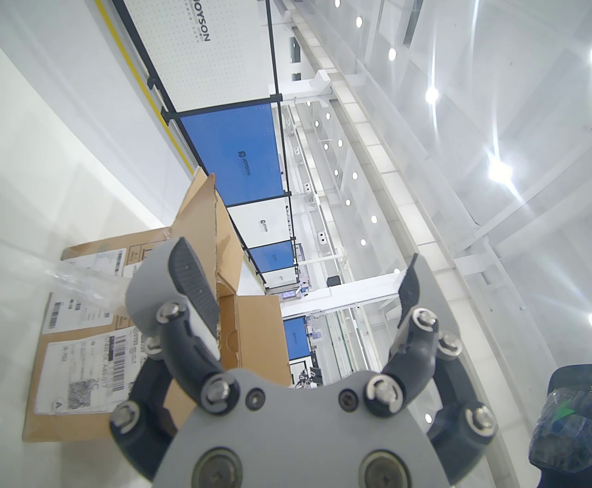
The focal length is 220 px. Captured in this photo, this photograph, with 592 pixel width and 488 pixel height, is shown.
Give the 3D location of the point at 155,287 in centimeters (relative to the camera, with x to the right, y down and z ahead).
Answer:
(-5.6, 1.7, 8.3)

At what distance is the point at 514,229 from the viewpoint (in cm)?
365.7

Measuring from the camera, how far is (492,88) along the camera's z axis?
346.4 cm

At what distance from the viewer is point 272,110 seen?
7.486 feet

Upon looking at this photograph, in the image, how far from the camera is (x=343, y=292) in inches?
233.72

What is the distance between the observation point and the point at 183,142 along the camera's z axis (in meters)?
2.490

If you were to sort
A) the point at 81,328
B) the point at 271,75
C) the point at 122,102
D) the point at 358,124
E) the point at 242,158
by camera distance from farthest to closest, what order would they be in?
the point at 358,124
the point at 242,158
the point at 271,75
the point at 122,102
the point at 81,328

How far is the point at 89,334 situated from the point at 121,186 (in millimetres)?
328

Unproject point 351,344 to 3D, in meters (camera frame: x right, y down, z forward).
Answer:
(1.542, 3.144, 6.831)

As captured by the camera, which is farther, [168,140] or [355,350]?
[355,350]

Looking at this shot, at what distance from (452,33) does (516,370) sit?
657.1 centimetres

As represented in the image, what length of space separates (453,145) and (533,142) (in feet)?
4.787

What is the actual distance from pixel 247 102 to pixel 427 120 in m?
4.548

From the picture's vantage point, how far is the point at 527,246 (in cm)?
348.5

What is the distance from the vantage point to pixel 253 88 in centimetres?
207.1

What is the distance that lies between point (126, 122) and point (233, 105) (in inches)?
40.47

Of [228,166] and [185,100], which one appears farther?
[228,166]

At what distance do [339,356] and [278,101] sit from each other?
6922 millimetres

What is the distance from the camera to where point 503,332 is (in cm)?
409.1

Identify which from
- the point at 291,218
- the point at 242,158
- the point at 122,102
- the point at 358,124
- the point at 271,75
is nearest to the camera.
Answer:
the point at 122,102

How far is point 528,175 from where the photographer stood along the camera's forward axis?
329.4 cm

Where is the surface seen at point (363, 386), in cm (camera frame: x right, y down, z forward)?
(1.7, 4.0, 6.1)

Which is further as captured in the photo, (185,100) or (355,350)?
(355,350)
